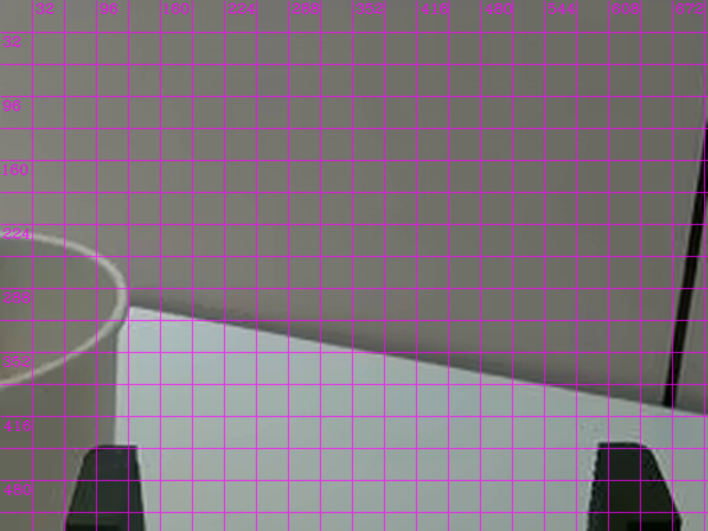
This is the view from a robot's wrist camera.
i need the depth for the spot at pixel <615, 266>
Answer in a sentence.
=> It's roughly 17in from the lens.
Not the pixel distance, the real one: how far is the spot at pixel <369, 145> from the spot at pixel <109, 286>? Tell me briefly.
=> Around 8in, point to point.
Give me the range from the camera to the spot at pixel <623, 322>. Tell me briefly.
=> Approximately 17in.
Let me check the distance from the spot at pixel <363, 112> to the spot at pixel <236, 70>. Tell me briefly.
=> Just about 2in.
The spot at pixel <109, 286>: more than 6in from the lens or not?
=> Yes
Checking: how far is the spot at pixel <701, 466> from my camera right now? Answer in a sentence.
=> It's 16in away.
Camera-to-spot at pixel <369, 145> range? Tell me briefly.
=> Approximately 18in.
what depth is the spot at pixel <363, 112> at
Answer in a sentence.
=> Its depth is about 17in.
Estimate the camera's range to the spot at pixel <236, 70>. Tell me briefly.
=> Depth: 18in.
